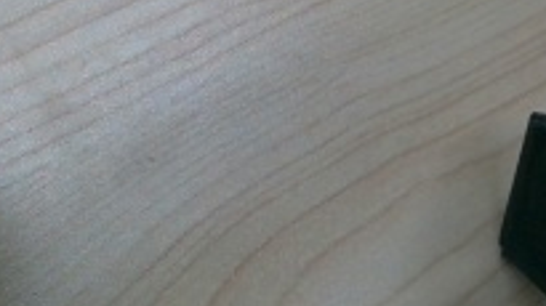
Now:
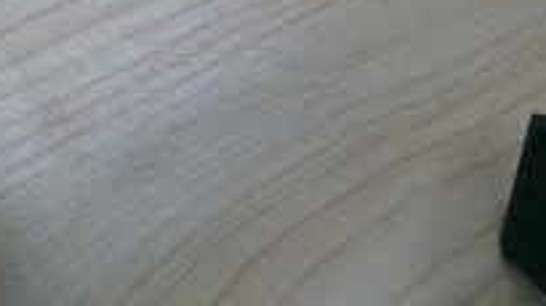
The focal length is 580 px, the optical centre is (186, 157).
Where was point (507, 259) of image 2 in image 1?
[506, 256]
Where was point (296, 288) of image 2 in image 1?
[298, 280]
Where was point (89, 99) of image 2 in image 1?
[92, 93]
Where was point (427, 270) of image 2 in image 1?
[428, 262]
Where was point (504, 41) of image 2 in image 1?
[505, 36]
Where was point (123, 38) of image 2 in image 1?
[126, 32]
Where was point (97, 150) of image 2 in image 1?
[99, 143]
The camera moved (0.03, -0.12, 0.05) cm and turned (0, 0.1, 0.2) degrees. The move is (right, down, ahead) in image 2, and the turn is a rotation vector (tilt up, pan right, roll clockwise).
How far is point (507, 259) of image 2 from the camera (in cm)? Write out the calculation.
In image 1: (506, 256)
Lens distortion: small
With the camera's turn undone = (506, 256) rotated by (0, -0.1, -0.2) degrees = (505, 255)
Shift in y = 255 − 259 = -4 px, too small to triangulate
Depth ≈ 10.0 cm
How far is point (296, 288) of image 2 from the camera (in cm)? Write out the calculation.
In image 1: (298, 280)
Lens distortion: small
With the camera's turn undone = (298, 280) rotated by (0, -0.1, -0.2) degrees = (297, 280)
Shift in y = 280 − 288 = -8 px, too small to triangulate
Depth ≈ 9.7 cm
